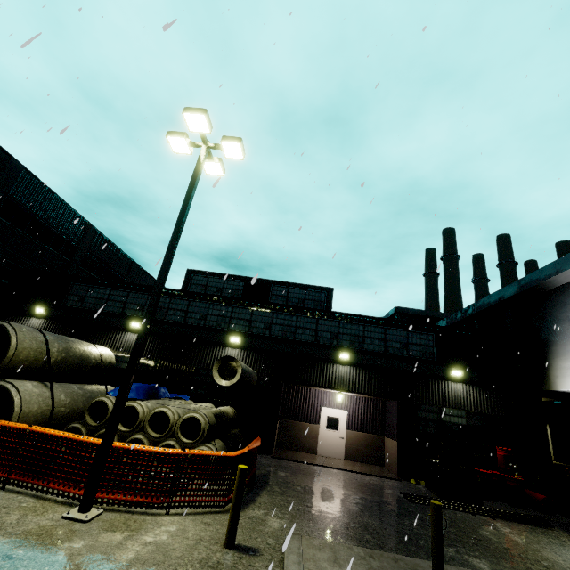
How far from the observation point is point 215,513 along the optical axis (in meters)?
6.77

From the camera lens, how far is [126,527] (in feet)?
18.2

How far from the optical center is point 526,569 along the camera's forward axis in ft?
21.4

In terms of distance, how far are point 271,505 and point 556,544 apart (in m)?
8.53

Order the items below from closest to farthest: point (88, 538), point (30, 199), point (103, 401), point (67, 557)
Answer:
point (67, 557)
point (88, 538)
point (103, 401)
point (30, 199)

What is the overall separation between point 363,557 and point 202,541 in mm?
3145

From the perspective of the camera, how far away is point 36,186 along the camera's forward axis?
21.7 meters

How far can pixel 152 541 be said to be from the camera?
17.1 feet

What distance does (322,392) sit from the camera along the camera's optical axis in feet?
55.6

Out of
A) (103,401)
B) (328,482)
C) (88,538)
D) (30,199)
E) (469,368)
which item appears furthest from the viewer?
(30,199)

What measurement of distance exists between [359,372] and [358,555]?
33.2 feet

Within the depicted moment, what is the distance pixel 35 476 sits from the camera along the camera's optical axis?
20.7 ft

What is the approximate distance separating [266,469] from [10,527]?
822 centimetres

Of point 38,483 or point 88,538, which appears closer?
point 88,538

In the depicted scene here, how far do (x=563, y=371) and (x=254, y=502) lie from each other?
1540 cm

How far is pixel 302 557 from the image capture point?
521 centimetres

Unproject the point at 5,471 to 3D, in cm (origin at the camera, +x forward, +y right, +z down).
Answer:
(636, -623, 416)

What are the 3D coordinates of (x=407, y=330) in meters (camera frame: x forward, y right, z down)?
(16.27, 6.99, 2.62)

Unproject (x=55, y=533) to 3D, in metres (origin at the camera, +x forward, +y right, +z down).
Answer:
(5.00, -4.02, 4.35)

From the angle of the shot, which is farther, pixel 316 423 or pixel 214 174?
pixel 316 423

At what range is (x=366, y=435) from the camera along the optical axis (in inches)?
632

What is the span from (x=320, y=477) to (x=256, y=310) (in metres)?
8.88

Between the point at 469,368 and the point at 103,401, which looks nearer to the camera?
the point at 103,401
